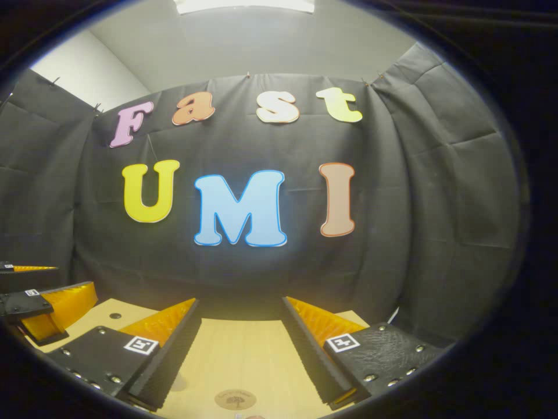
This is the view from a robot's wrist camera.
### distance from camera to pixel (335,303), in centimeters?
67.9 centimeters

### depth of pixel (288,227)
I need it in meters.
0.679 meters

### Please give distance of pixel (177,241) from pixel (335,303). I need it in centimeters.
72.2 centimeters

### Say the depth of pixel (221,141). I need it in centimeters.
70.6 centimeters

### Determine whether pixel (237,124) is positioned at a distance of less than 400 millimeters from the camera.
no

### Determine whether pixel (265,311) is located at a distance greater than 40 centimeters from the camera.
yes

